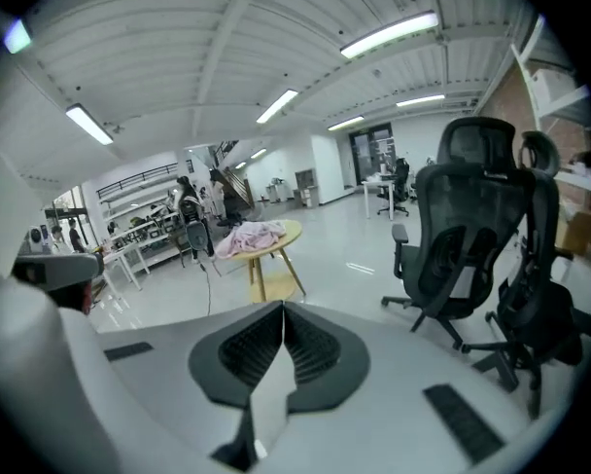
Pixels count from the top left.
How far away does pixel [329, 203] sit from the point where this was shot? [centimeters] 503.4 centimeters
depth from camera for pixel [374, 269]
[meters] 1.484 meters
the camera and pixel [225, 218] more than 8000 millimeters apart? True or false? False
